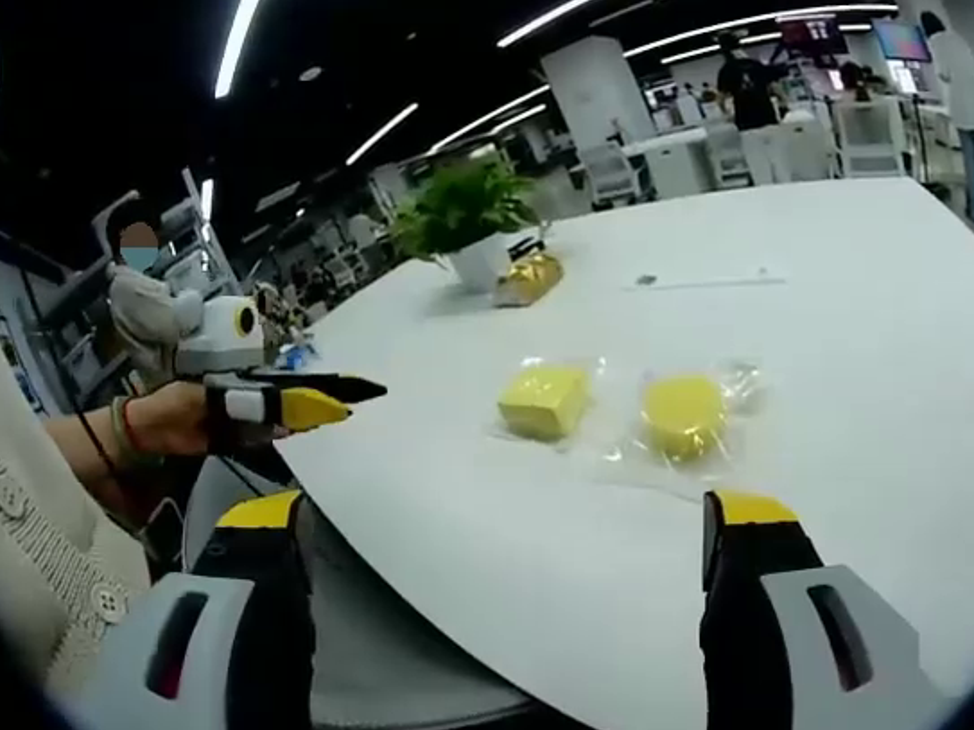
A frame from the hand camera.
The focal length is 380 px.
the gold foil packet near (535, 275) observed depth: 76.6 cm.
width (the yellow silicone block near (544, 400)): 9.9 cm.
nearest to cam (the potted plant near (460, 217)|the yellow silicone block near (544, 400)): The yellow silicone block.
